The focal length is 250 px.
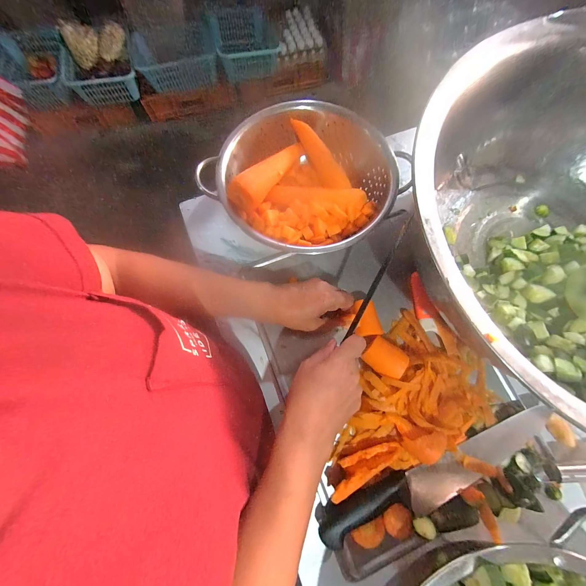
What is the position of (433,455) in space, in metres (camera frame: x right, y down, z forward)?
(0.175, 0.201, 0.306)

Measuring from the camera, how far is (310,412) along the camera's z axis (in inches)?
9.90

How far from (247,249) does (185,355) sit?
0.259 meters

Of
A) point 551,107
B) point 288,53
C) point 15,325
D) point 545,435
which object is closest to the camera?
point 15,325

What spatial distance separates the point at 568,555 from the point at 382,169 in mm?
496

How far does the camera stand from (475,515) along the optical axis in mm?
330

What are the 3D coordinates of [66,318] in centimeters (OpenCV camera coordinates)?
(-15.0, 1.7, 16.3)

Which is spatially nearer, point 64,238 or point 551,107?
point 64,238

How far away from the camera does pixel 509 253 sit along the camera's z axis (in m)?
0.416

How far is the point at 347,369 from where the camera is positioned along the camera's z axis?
0.875ft

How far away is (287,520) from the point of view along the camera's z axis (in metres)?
0.218

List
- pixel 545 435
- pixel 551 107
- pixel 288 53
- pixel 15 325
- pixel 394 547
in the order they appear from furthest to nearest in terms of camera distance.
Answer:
pixel 288 53, pixel 551 107, pixel 545 435, pixel 394 547, pixel 15 325

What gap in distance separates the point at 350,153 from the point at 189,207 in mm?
305

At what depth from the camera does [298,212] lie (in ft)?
1.241

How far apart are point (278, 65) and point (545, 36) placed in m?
1.401

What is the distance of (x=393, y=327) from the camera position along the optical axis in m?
0.409

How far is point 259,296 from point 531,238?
48.0cm

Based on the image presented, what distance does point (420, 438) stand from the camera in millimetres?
314

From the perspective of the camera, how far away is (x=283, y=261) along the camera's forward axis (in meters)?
0.429

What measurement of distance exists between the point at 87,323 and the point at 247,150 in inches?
14.66

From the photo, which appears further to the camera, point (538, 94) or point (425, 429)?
point (538, 94)

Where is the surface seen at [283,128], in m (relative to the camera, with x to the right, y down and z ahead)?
(-0.017, -0.284, 0.426)

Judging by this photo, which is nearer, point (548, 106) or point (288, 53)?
point (548, 106)
